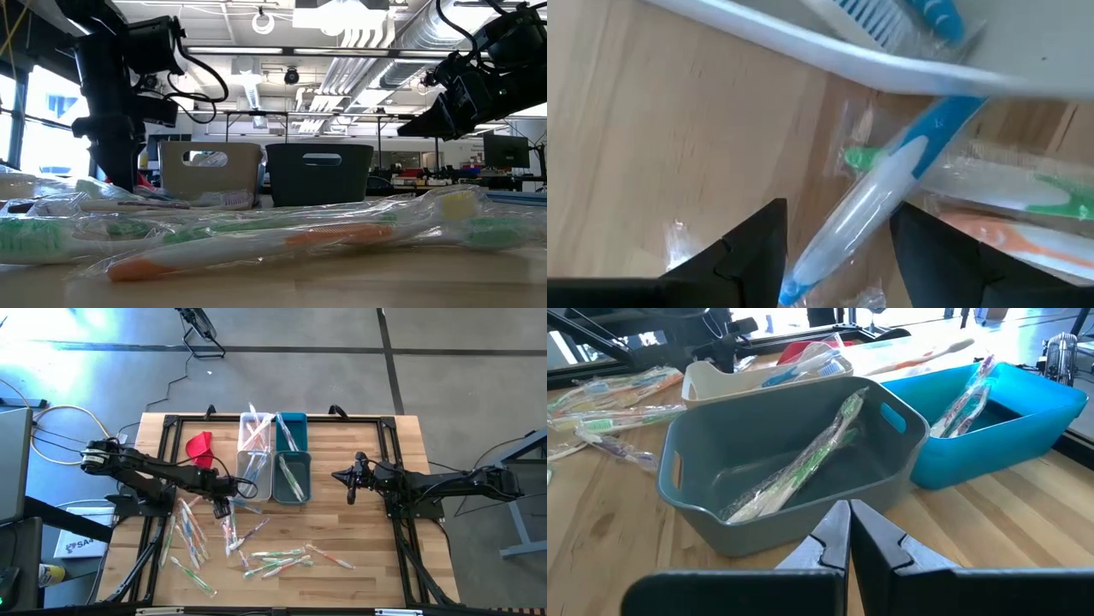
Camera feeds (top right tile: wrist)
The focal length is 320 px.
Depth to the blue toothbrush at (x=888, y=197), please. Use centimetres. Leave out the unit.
9.9
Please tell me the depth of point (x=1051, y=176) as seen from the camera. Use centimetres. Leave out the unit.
11.0
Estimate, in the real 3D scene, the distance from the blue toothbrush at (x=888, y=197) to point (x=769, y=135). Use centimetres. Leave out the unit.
4.7
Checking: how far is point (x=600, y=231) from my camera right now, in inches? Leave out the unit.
4.7
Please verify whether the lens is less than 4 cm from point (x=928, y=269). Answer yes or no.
no
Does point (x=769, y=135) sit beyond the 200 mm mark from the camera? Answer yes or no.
no
